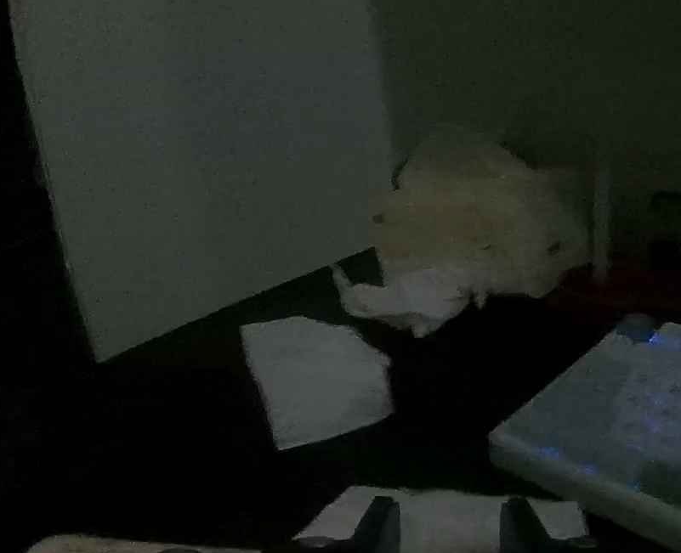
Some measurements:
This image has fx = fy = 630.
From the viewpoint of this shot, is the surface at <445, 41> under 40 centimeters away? no
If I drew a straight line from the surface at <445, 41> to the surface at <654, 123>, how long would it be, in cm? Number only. 24.0
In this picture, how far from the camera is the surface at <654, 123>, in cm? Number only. 45.5
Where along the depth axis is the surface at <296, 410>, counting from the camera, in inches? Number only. 13.2
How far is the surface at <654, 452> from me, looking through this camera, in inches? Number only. 9.3
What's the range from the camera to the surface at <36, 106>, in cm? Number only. 99.2
